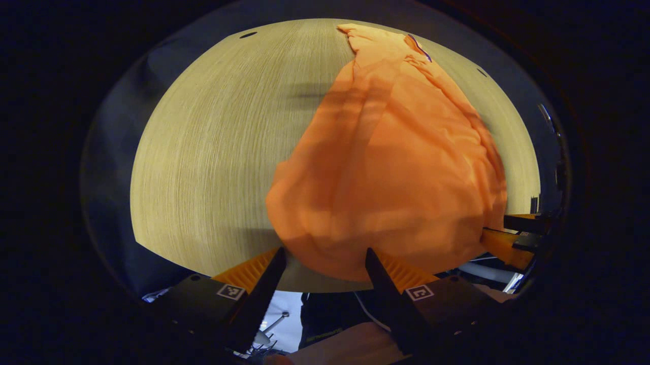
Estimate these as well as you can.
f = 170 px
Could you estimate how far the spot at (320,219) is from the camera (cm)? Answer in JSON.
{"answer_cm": 13.6}
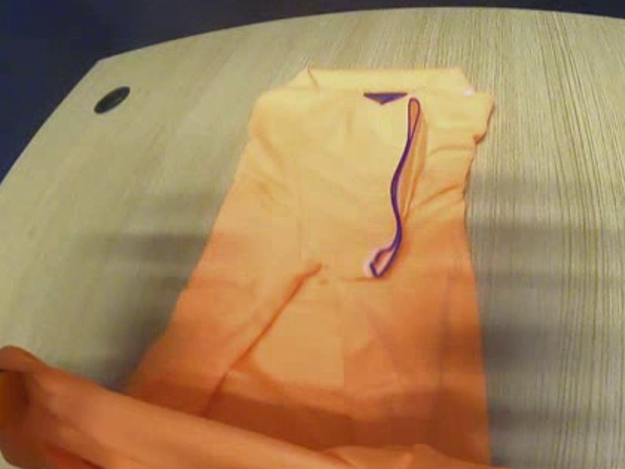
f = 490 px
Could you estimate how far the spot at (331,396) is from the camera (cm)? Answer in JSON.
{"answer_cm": 24.6}
